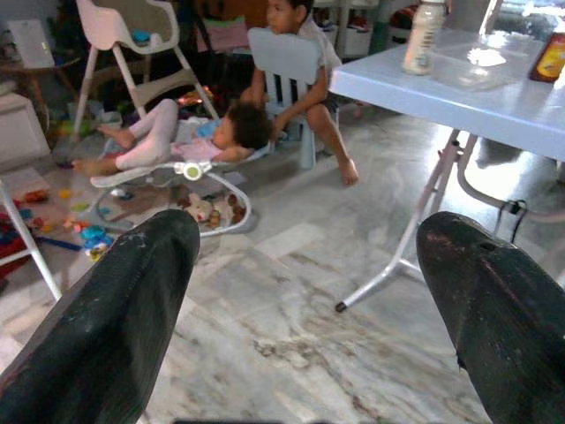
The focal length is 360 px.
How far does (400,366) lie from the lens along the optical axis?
3.330ft

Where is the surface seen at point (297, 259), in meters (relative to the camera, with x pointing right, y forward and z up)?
(0.031, 1.322, -0.174)

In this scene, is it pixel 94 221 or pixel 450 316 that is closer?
pixel 450 316

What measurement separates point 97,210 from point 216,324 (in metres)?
0.627

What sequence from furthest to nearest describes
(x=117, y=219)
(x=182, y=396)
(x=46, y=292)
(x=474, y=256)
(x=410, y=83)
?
(x=117, y=219), (x=46, y=292), (x=182, y=396), (x=410, y=83), (x=474, y=256)

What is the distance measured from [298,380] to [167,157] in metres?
0.827

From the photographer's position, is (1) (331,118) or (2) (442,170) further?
(1) (331,118)

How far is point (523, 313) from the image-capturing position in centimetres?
6.1

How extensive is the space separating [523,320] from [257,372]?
1009 millimetres

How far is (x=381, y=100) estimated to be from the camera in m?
0.665

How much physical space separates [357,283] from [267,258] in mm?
332

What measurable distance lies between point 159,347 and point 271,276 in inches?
46.62

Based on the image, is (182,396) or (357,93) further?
(182,396)

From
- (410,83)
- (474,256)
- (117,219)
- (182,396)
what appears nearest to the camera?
(474,256)

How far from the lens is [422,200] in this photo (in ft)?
3.649

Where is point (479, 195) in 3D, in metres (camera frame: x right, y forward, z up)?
(0.524, 0.988, 0.045)

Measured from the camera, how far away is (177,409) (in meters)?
0.883

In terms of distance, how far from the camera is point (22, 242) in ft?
3.971

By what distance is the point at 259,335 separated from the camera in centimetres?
106.1

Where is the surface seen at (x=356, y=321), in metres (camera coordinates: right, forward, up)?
(0.211, 1.124, -0.341)

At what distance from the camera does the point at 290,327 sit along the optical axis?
1.091m

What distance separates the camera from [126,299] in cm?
6.2
